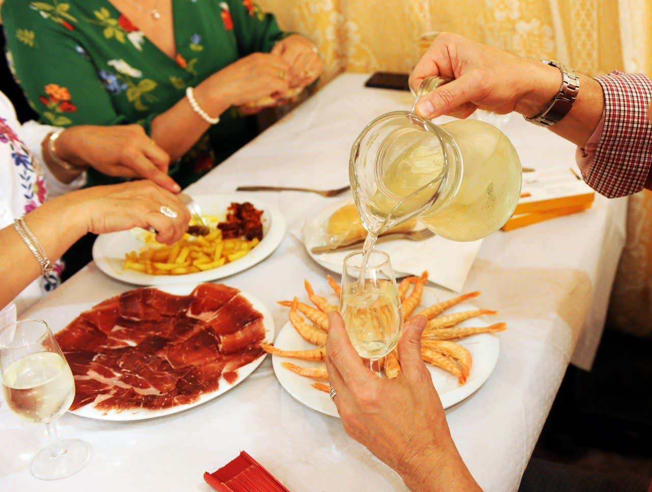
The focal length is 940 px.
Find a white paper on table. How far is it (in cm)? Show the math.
Location: (401, 253)
Edge pixels: (291, 230), (470, 266)
Span in the image = √((470 - 291)² + (266 - 230)²) = 183 px
True span ≈ 22.9 cm
Distance = focal length · true span / span in the image = 940 · 22.9 / 183 = 117.6 cm
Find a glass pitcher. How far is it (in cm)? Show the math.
Location: (435, 173)
Edge pixels: (350, 161), (519, 186)
Span in the image = √((519 - 350)² + (186 - 161)²) = 171 px
True span ≈ 17.6 cm
Distance = focal length · true span / span in the image = 940 · 17.6 / 171 = 96.7 cm
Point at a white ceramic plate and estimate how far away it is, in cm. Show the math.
Location: (440, 377)
Edge pixels: (276, 373), (498, 350)
Span in the image = √((498 - 276)² + (373 - 350)²) = 223 px
True span ≈ 23.5 cm
Distance = focal length · true span / span in the image = 940 · 23.5 / 223 = 99.1 cm
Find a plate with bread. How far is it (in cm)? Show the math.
Location: (351, 235)
Edge pixels: (303, 234), (435, 238)
Span in the image = √((435 - 303)² + (238 - 234)²) = 132 px
True span ≈ 17.1 cm
Distance = focal length · true span / span in the image = 940 · 17.1 / 132 = 121.8 cm
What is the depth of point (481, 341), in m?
1.023
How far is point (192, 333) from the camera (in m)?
1.072
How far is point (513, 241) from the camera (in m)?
1.239
